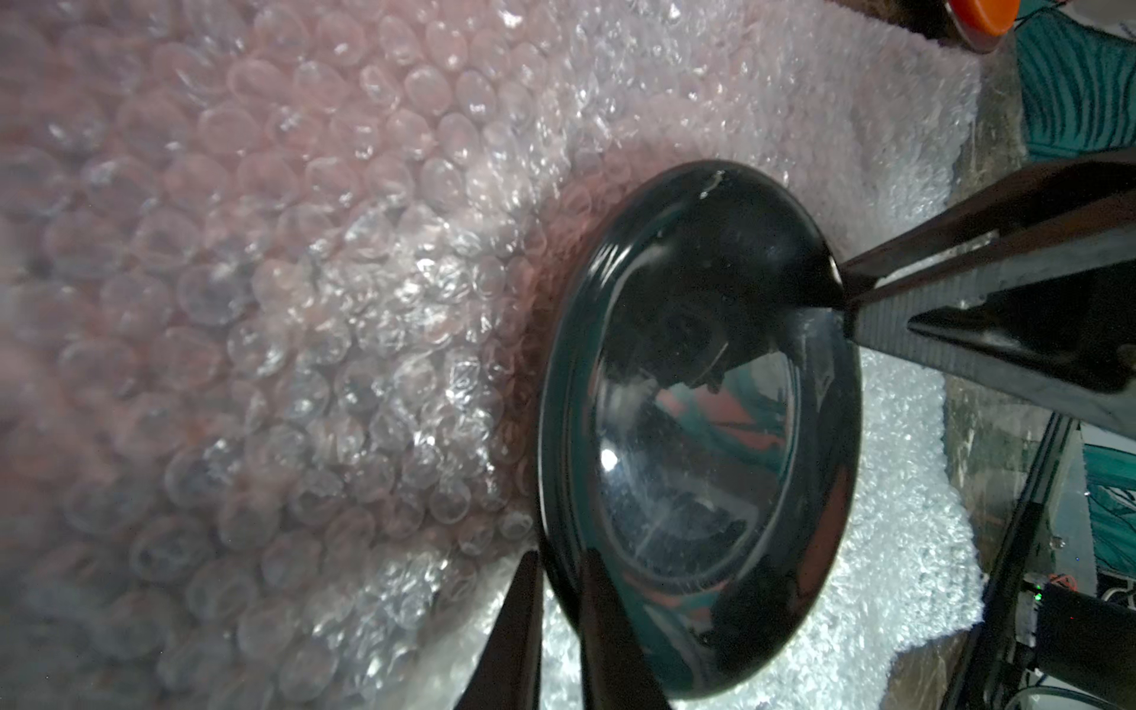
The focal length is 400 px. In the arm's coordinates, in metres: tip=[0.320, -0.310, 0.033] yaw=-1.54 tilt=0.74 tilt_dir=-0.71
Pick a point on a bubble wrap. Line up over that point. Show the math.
Bubble wrap: pixel (305, 190)
Where the gripper would land: (559, 569)
Offset right in the picture ≈ -0.054 m
Offset up in the picture ≈ 0.081 m
Picture right, in the arm's axes = (cos(yaw), sin(yaw)) = (cos(-1.54), sin(-1.54)) = (0.031, -1.000)
Picture up, in the arm's axes = (-sin(yaw), cos(yaw)) = (1.000, 0.031)
Move = offset right × picture right + offset up × picture up = -0.054 × (0.031, -1.000) + 0.081 × (1.000, 0.031) = (0.079, 0.057) m
Goal = tip + move = (0.320, -0.310) + (0.079, 0.057) = (0.399, -0.253) m
Distance to move = √(0.079² + 0.057²) = 0.097 m
Lined up before the move (within 0.02 m)? 0.097 ≥ 0.02, so no
